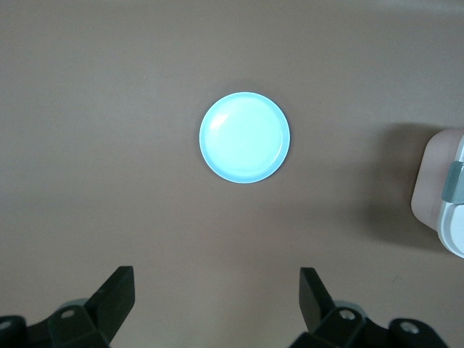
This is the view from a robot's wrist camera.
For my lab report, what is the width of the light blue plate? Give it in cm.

18.8

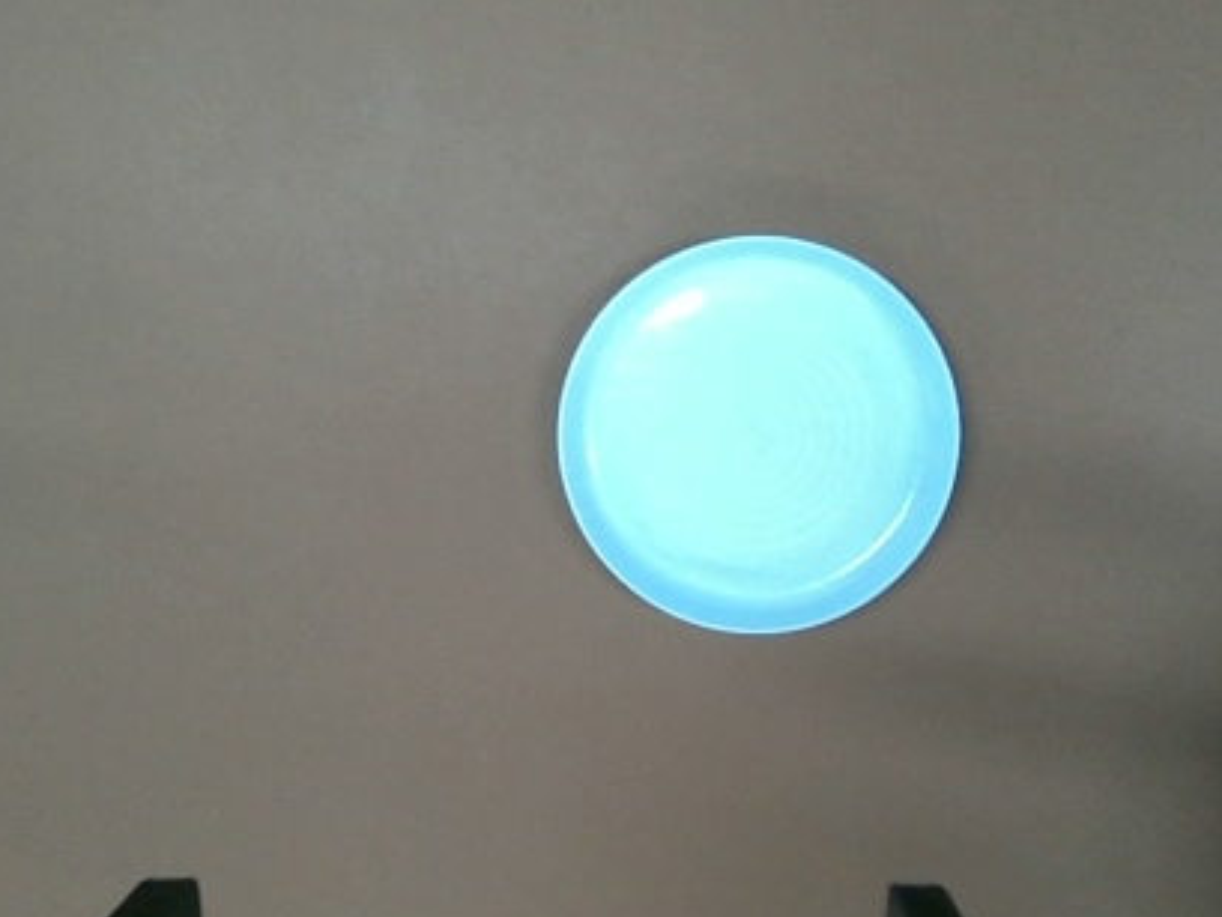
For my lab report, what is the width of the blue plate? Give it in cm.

18.7

